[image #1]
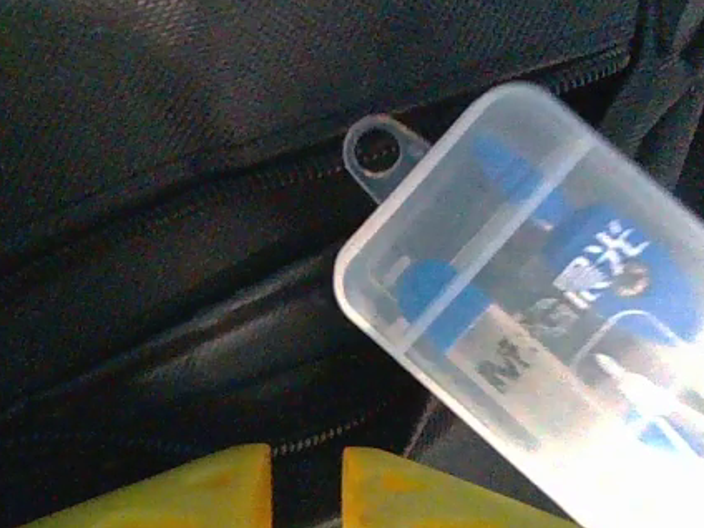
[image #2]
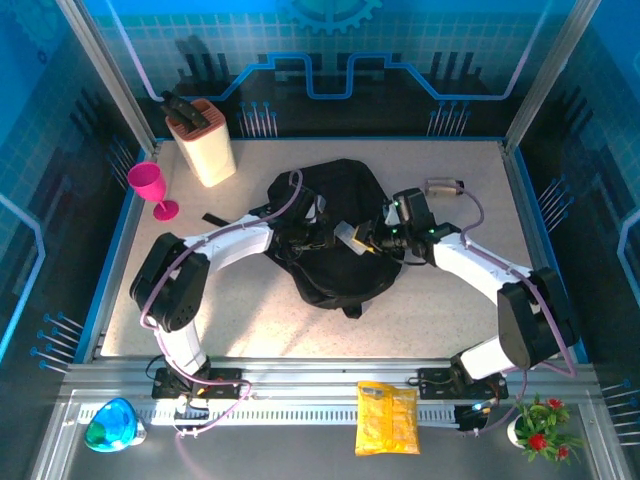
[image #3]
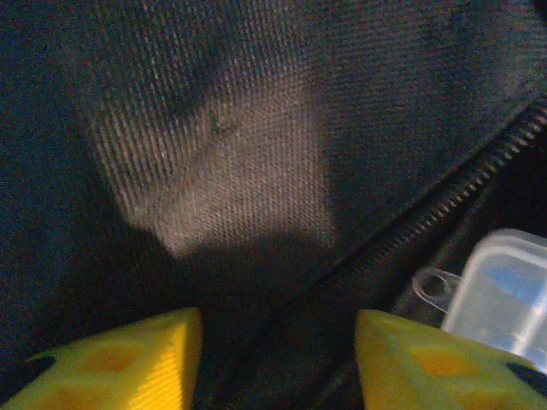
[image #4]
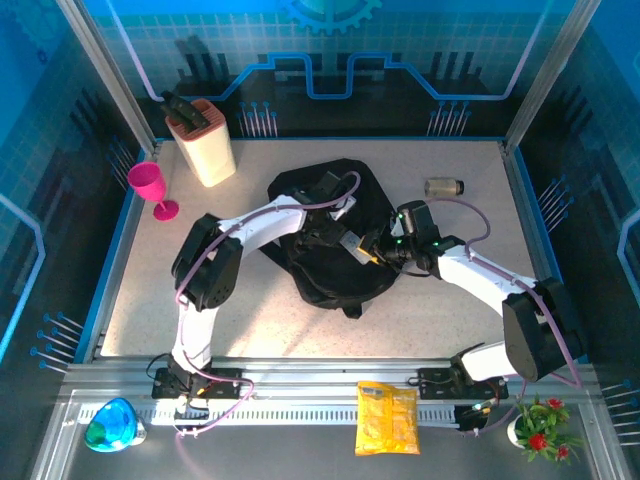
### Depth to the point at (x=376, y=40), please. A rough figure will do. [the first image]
Around 99 millimeters

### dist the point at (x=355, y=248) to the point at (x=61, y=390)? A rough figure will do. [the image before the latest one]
Around 74 millimeters

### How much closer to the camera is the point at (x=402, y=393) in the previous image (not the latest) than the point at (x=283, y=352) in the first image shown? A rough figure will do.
39 millimeters

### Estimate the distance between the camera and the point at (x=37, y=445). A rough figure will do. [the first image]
Around 86 millimeters

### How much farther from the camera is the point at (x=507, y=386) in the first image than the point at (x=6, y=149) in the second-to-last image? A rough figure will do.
31 millimeters

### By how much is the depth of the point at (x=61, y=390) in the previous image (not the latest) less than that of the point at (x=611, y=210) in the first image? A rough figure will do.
37 millimeters

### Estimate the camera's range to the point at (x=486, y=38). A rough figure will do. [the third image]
Around 80 millimeters

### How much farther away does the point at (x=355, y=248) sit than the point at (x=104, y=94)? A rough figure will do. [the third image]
Around 30 millimeters

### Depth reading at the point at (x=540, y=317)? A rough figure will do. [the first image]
Around 95 millimeters

